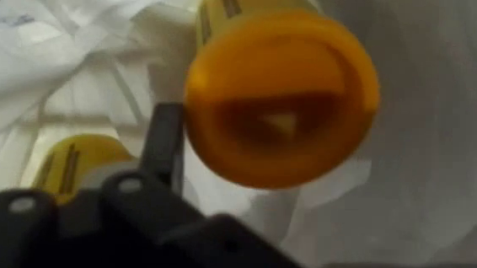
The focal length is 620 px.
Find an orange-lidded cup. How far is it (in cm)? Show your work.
Position in the image: (282, 100)
Opposite edges: (203, 163), (327, 17)
Apparent span = sqrt((327 - 203)**2 + (163 - 17)**2) = 192 px
True span ~ 4.8 cm
Distance from the camera = focal length * true span / apparent span = 620 * 4.8 / 192 = 15.5 cm
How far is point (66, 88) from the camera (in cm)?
20.2
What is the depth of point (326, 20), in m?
0.148
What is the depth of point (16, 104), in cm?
20.3
